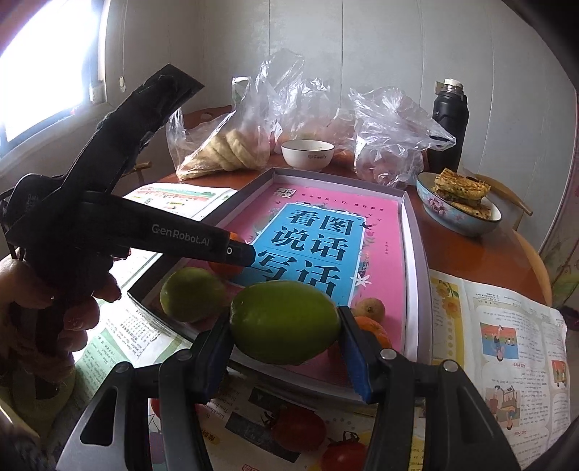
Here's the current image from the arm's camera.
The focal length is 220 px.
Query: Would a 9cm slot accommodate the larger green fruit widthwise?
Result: yes
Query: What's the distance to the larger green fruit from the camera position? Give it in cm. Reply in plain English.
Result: Its depth is about 9.1cm.
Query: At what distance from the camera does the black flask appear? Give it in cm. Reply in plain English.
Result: 36.6cm.
